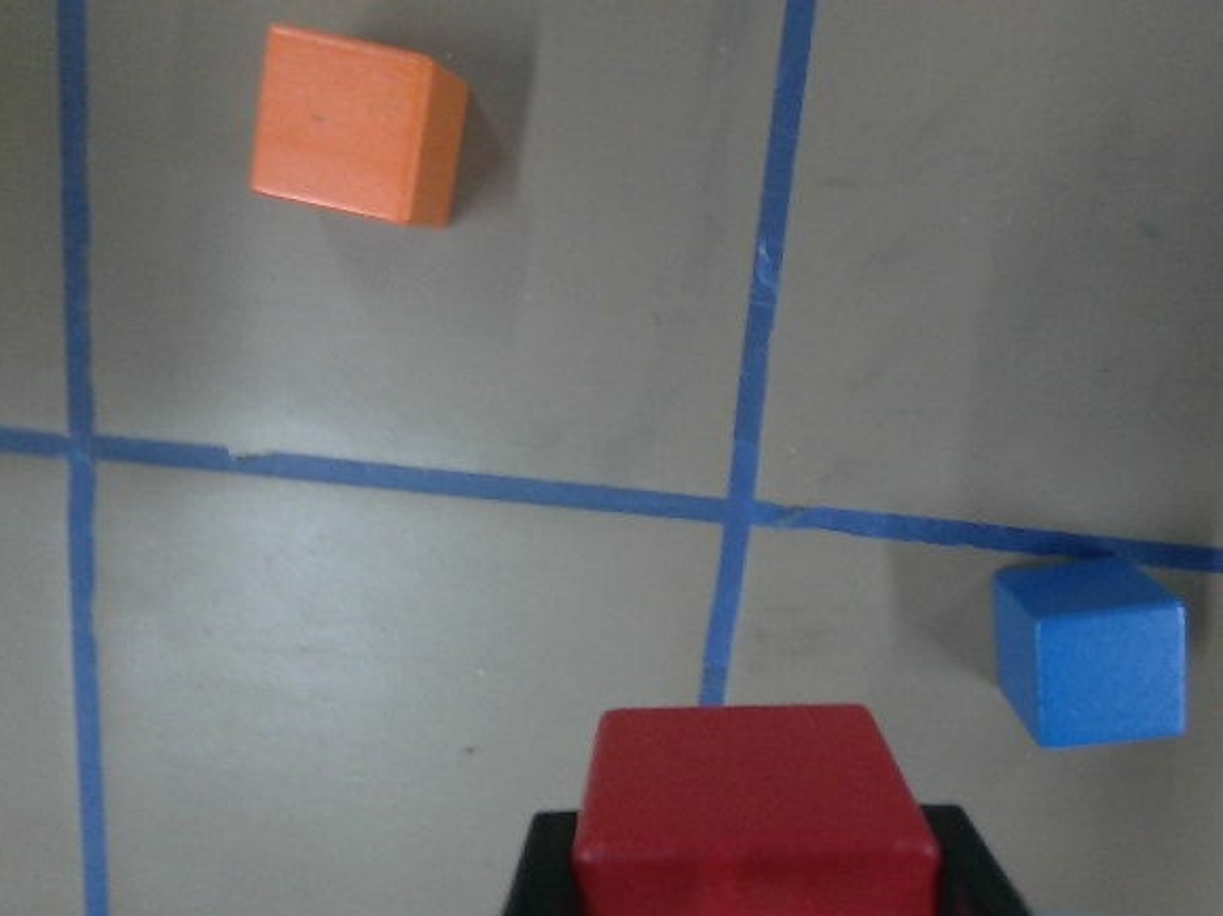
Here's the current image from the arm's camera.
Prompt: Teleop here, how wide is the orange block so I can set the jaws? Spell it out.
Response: Six centimetres

